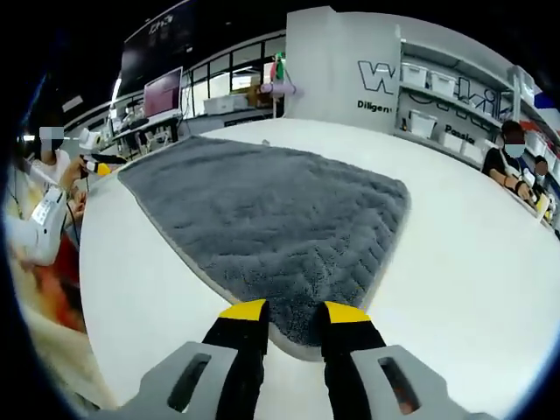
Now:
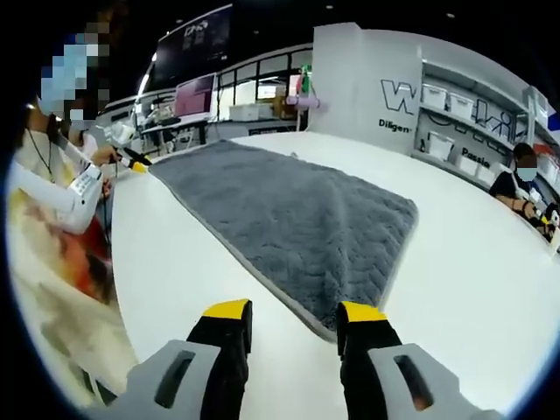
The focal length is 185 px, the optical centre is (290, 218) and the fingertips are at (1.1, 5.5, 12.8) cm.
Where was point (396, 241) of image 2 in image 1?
[388, 229]
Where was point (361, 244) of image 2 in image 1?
[348, 235]
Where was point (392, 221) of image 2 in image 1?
[383, 206]
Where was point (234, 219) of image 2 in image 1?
[202, 221]
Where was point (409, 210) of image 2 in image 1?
[400, 192]
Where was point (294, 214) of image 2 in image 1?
[265, 210]
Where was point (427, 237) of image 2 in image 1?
[420, 223]
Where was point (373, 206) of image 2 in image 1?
[360, 191]
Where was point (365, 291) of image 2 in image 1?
[343, 293]
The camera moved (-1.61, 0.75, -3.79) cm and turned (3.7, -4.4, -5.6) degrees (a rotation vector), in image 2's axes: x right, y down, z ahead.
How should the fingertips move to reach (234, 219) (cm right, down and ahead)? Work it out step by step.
Match in image 1: (202, 221)
Lens distortion: too large to triangulate
Estimated depth: about 24.6 cm
Right of the camera: about -7.7 cm
Down from the camera: about 0.1 cm
Offset = (right, down, depth) - fingertips = (-7.7, 0.1, 24.6) - (1.1, 5.5, 12.8) = (-8.8, -5.4, 11.8) cm
Between the fingers? no
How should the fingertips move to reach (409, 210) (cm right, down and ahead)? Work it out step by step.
Match in image 1: (400, 192)
Lens distortion: too large to triangulate
Estimated depth: about 28.4 cm
Right of the camera: about 21.3 cm
Down from the camera: about -1.4 cm
Offset = (right, down, depth) - fingertips = (21.3, -1.4, 28.4) - (1.1, 5.5, 12.8) = (20.2, -6.9, 15.6) cm
Between the fingers? no
